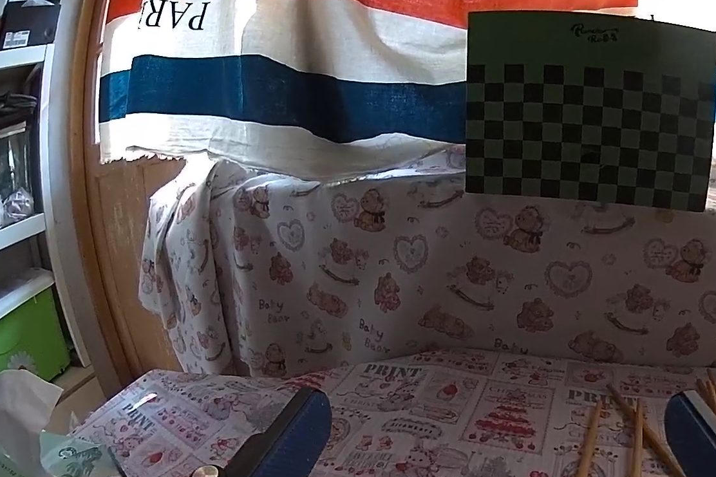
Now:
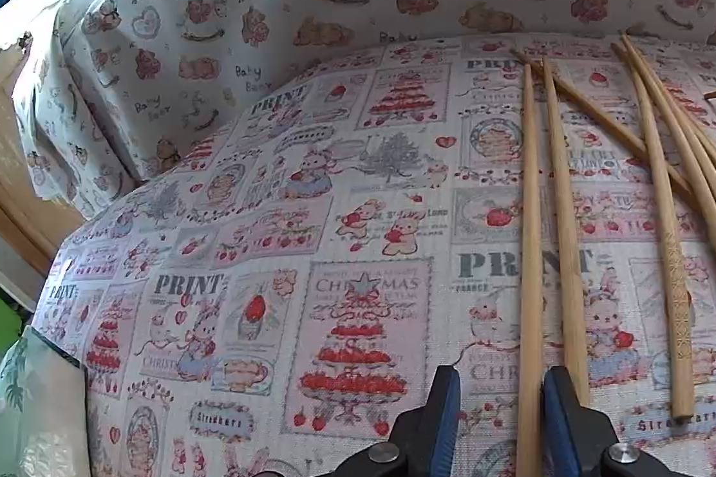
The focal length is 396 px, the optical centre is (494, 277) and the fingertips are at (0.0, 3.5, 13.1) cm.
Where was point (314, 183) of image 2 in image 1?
out of view
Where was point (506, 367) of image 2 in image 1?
out of view
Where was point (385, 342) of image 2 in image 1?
out of view
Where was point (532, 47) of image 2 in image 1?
[627, 382]
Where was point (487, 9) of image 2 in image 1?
[594, 338]
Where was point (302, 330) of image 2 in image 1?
out of view
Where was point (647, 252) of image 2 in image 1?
out of view
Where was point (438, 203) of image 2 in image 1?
out of view
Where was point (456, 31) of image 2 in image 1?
[563, 353]
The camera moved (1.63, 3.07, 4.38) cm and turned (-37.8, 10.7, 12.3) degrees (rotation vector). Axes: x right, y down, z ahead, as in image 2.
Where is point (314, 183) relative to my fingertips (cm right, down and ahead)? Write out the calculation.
Same point in image 1: out of view, so can't triangulate
Depth by eye ~ 18.6 cm
Right of the camera ~ -9.4 cm
Down from the camera ~ -4.9 cm
Offset = (right, down, depth) - fingertips = (-9.4, -4.9, 18.6) - (0.0, 3.5, 13.1) = (-9.4, -8.4, 5.5) cm
Would the fingertips close on that exact spot? no
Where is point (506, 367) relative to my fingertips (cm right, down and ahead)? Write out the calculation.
Same point in image 1: out of view, so can't triangulate
Depth by eye ~ 13.5 cm
Right of the camera = (x - centre x) * depth / focal length = (506 - 494) * 13.5 / 396 = 0.4 cm
Down from the camera = (y - centre y) * depth / focal length = (367 - 277) * 13.5 / 396 = 3.1 cm
Offset = (right, down, depth) - fingertips = (0.4, 3.1, 13.5) - (0.0, 3.5, 13.1) = (0.4, -0.4, 0.4) cm
Would the fingertips close on that exact spot? maybe
